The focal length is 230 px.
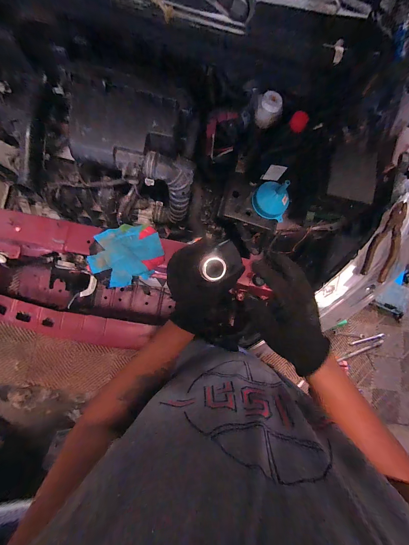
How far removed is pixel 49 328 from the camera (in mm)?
763

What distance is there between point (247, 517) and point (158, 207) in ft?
2.29

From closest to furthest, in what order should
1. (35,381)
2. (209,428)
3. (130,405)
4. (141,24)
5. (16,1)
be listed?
(209,428), (130,405), (141,24), (16,1), (35,381)

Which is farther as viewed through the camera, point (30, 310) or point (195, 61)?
point (30, 310)

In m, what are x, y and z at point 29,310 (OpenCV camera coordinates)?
(-0.583, 0.125, 0.756)

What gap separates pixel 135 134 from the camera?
1.634 feet

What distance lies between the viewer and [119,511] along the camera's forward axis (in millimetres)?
172

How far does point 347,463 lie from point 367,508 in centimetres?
5.0

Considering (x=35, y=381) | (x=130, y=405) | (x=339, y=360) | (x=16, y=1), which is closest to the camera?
(x=130, y=405)

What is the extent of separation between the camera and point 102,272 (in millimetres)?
518

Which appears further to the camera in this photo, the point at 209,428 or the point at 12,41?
the point at 12,41

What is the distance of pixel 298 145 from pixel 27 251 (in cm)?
80.2

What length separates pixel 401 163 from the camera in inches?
23.33

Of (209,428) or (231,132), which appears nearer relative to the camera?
(209,428)

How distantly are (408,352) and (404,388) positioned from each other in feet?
0.80

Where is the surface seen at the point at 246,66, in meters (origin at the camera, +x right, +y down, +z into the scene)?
(0.112, -0.555, 0.610)

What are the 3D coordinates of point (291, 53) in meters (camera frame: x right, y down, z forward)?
(0.217, -0.548, 0.565)

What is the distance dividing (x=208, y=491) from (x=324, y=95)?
31.94 inches

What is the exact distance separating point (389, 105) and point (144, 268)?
77.5 cm

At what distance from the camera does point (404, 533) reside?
0.18 metres

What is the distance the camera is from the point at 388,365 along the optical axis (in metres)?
1.56

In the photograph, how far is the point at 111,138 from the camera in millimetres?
497

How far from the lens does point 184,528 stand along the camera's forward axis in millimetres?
155
